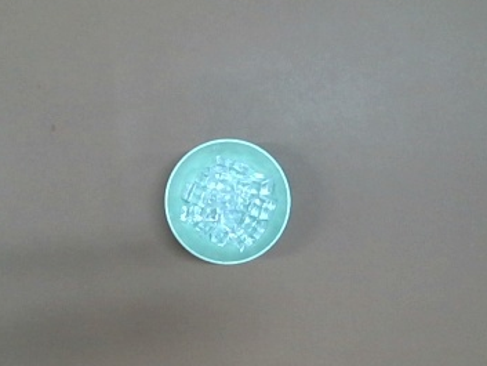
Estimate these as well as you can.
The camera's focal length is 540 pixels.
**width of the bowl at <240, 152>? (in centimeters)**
13.5cm.

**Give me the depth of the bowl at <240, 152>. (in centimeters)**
58.8cm.

